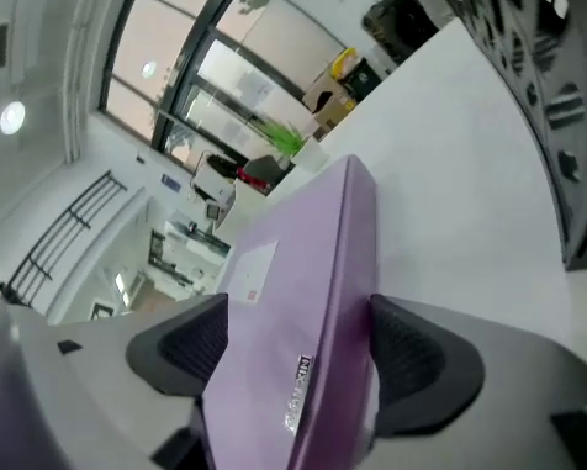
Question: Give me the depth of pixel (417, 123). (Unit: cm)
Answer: about 14.0cm

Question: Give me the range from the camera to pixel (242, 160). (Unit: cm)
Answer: about 330.3cm

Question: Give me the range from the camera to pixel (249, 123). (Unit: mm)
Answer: about 2749mm

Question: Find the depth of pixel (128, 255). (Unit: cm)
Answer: about 435.9cm

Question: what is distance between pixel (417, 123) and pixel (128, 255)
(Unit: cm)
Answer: about 642.4cm

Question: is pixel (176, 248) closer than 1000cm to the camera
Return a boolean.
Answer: true

